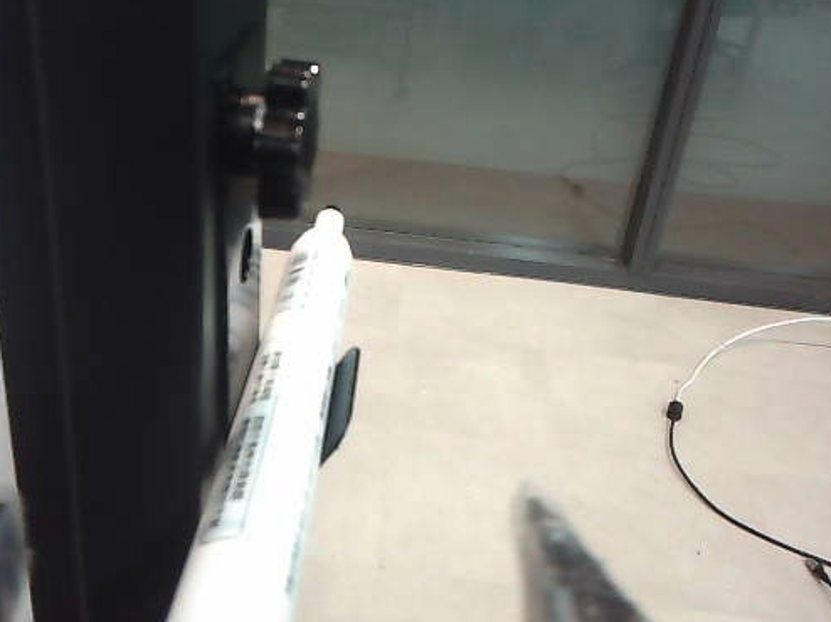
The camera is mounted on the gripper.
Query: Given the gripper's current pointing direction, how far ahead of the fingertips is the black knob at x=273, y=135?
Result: 0.025 metres in the pointing direction.
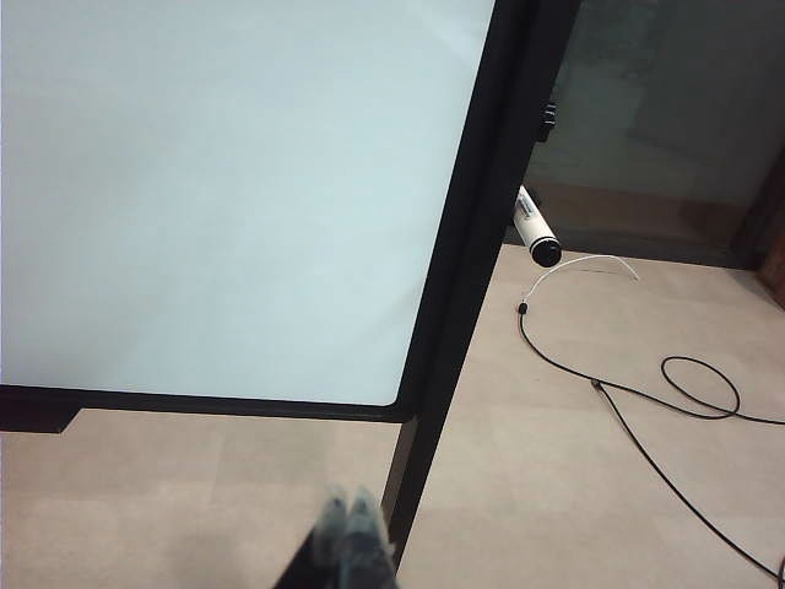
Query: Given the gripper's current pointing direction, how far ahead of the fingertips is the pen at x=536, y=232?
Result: 0.211 metres in the pointing direction.
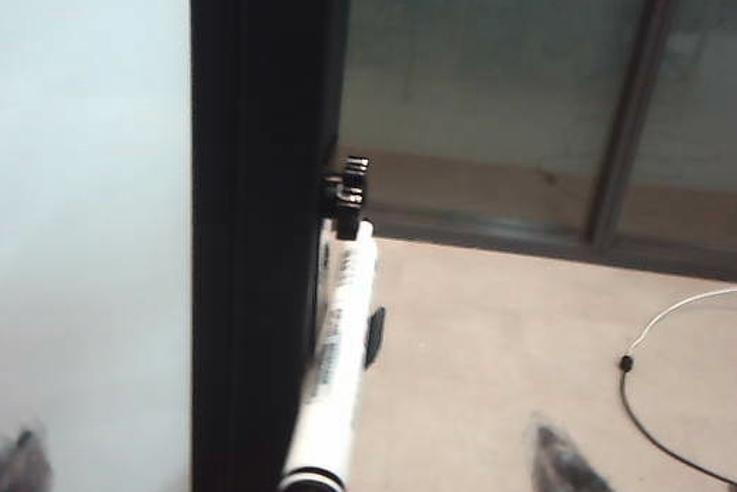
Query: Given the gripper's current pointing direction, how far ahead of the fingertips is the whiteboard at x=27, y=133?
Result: 0.096 metres in the pointing direction.
